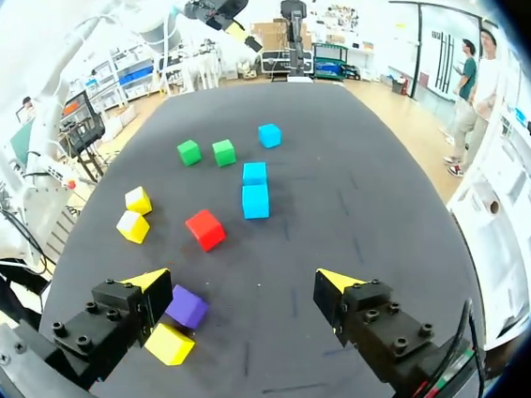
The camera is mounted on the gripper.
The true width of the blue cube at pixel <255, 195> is 3 cm.
